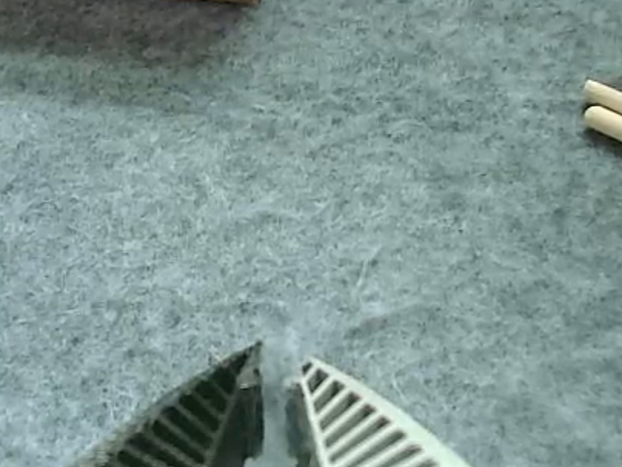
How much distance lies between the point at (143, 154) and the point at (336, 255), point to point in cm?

6.5 cm

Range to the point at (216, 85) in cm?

20.3 cm

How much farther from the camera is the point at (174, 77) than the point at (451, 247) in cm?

3.4 cm

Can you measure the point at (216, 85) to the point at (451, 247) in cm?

8.3 cm

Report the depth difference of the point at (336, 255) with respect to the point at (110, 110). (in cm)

-3.0 cm

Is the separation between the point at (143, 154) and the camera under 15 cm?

no

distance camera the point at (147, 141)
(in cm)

19.9 cm

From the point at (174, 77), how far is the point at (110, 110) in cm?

2.1 cm

